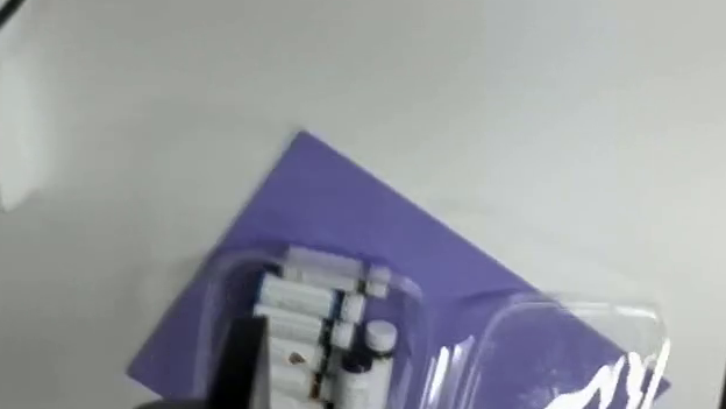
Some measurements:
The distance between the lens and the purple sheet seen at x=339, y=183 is 22.9 inches.
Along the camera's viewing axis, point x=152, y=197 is 23.7 inches out.
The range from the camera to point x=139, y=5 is 21.7 inches.
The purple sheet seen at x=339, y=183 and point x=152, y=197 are 5.3 inches apart.
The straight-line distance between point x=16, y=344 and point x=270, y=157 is 10.7 inches.
